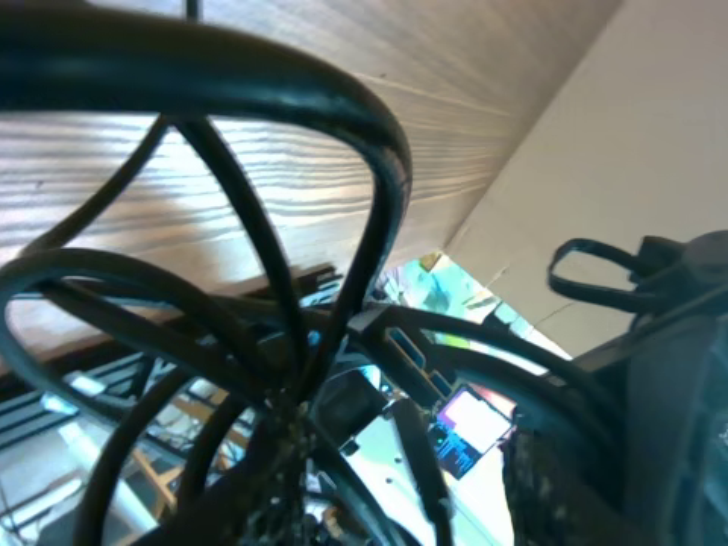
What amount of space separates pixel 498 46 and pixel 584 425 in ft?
1.510

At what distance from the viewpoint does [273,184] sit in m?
0.379

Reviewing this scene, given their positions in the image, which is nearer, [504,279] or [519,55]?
[519,55]

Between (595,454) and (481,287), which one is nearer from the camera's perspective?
(595,454)

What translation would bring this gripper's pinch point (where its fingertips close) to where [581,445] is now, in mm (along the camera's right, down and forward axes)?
(45, 9, 22)

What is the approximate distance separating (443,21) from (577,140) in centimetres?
44.3

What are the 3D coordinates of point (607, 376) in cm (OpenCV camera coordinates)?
(6.6, 2.8, 12.8)

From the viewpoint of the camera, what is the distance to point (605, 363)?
5.17 inches

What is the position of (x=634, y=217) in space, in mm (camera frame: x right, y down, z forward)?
(414, -85, 712)

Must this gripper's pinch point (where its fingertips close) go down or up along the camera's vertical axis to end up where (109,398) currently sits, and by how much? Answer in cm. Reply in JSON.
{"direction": "down", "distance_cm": 5.7}

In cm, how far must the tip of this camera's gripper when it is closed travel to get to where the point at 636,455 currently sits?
5.1

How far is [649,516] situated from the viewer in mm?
89

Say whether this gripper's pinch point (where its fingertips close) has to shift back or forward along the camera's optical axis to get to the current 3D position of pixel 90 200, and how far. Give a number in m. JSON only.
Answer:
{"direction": "forward", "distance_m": 0.167}

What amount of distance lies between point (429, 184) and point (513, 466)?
55.4cm

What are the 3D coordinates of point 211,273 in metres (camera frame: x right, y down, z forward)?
(-0.119, 0.001, 0.403)

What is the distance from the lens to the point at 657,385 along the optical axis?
0.109 metres

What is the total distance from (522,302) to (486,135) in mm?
334

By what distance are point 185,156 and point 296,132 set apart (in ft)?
0.285

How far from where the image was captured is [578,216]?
0.758 meters

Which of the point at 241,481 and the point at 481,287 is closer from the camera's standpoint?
the point at 241,481

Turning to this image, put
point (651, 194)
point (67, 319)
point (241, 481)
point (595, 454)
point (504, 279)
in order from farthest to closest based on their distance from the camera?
point (504, 279)
point (651, 194)
point (67, 319)
point (595, 454)
point (241, 481)

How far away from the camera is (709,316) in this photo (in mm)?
120

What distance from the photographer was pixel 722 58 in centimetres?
60.9

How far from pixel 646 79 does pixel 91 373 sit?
2.473 ft

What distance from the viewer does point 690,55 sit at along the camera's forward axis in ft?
2.066

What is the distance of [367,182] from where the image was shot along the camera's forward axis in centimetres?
48.6

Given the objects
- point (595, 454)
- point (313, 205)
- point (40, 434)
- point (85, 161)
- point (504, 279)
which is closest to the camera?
point (595, 454)
